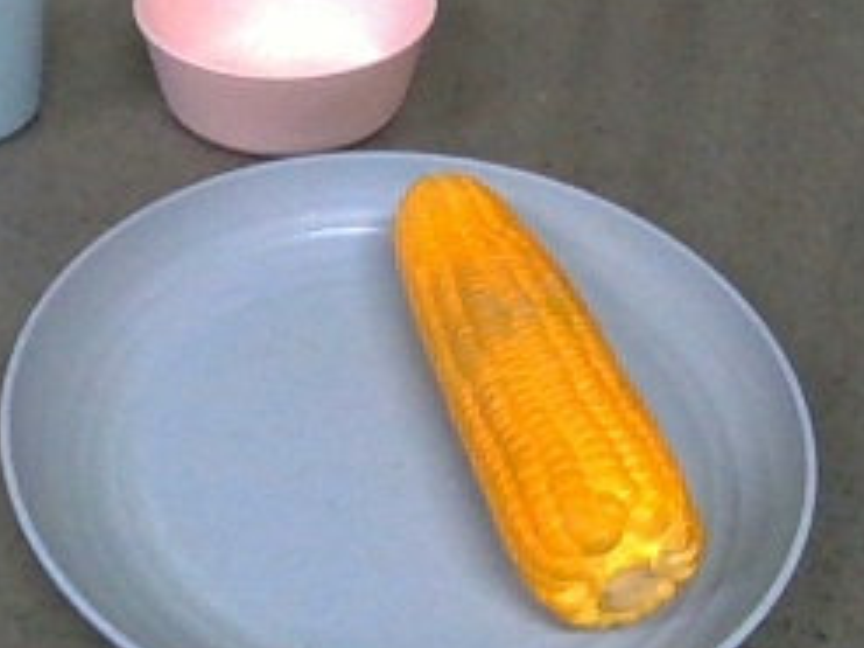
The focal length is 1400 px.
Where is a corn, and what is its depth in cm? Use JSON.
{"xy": [540, 383], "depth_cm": 36.6}
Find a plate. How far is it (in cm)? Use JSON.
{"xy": [243, 450], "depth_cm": 40.8}
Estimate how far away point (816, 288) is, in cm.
47.5
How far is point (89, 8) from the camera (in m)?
0.645
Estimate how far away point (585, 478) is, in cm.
34.0
